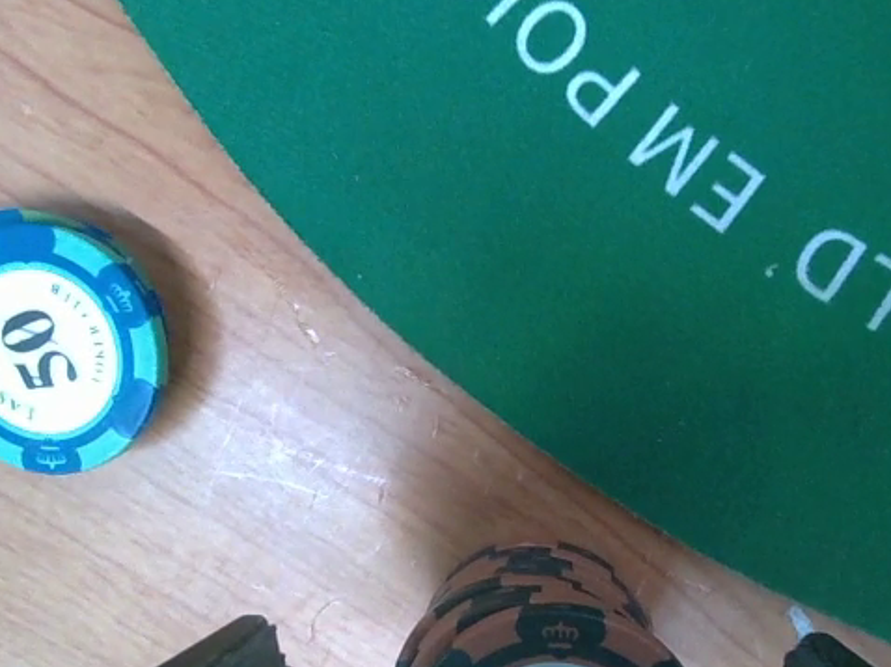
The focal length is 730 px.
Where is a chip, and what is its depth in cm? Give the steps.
Location: (51, 347)
Opposite edges: (50, 215), (50, 474)
Span in pixels = 474 - 215 = 259 px
Physical span ≈ 4.1 cm
Depth = focal length * physical span / span in pixels = 730 * 4.1 / 259 = 11.6 cm
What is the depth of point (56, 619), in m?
0.134
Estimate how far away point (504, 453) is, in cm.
12.1
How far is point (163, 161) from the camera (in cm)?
11.7
